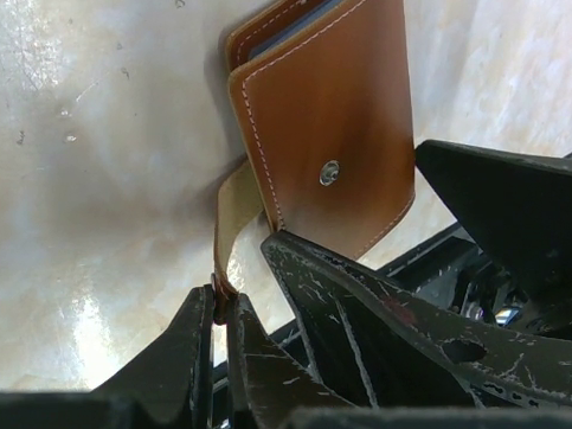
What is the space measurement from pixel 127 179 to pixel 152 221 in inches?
0.67

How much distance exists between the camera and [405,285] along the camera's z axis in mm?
311

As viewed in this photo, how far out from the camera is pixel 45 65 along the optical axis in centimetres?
11.0

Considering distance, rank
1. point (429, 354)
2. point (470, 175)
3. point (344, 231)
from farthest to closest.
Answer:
point (470, 175)
point (344, 231)
point (429, 354)

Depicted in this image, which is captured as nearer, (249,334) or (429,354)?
(249,334)

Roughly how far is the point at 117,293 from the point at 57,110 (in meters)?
0.06

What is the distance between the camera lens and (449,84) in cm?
25.1

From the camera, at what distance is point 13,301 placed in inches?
4.88

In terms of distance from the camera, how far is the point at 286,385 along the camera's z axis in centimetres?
8.0

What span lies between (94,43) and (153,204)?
48 millimetres

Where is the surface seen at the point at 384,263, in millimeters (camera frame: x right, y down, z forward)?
(50, 26, 276)

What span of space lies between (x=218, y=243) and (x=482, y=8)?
0.573 ft

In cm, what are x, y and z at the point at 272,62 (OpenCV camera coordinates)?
(-0.4, -4.2, 14.4)

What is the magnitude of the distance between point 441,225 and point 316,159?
0.526 ft

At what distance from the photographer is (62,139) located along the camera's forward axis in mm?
119

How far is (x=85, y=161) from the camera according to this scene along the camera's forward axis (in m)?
0.13

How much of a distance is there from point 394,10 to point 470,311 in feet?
0.85

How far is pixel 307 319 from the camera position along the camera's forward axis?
172 millimetres

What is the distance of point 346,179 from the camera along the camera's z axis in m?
0.19

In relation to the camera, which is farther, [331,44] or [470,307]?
[470,307]

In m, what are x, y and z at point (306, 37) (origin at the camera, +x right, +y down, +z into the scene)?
(0.005, -0.050, 0.148)

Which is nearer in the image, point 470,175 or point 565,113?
point 470,175

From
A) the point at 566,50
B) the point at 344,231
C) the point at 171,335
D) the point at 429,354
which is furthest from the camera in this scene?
the point at 566,50
